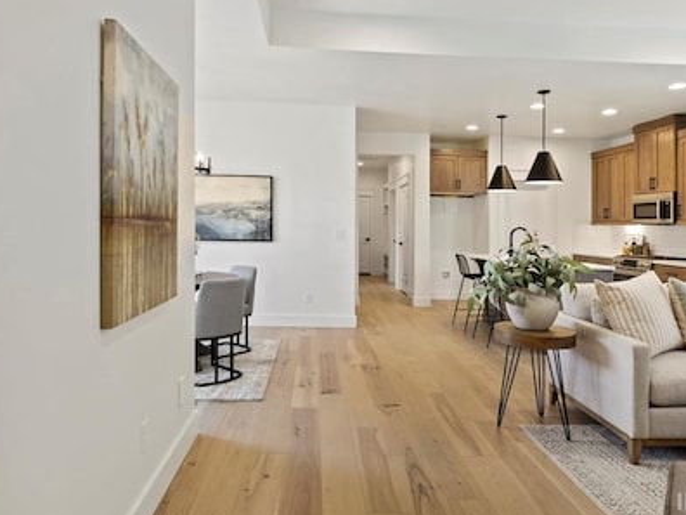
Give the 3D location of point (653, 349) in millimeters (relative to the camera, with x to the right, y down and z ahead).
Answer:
(1749, 509, 2789)

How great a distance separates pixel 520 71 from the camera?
14.2 feet

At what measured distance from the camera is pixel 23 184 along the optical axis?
1122 mm

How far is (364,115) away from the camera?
614 cm

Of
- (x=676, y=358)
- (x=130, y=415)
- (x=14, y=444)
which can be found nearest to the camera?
(x=14, y=444)

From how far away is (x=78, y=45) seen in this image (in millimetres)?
1365

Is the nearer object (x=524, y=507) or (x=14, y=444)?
(x=14, y=444)

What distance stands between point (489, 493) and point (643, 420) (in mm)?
923

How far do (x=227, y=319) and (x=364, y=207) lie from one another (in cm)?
812

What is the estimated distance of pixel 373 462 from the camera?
2.58 metres

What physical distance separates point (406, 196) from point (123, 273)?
667 centimetres

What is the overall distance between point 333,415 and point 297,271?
287 cm

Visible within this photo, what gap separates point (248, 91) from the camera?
511cm

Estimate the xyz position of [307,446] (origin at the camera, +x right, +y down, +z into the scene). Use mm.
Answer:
(-199, 1034, 2736)

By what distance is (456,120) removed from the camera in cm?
650

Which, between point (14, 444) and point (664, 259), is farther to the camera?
point (664, 259)

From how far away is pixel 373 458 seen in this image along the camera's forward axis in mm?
2621

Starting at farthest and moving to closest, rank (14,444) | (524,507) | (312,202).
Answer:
(312,202), (524,507), (14,444)

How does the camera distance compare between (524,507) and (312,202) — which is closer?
(524,507)

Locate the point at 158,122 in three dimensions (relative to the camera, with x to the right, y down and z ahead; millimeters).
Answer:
(-775, -570, 1984)

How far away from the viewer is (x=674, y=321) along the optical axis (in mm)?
2951

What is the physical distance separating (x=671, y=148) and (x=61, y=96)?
682 centimetres

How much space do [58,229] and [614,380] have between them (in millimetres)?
2735
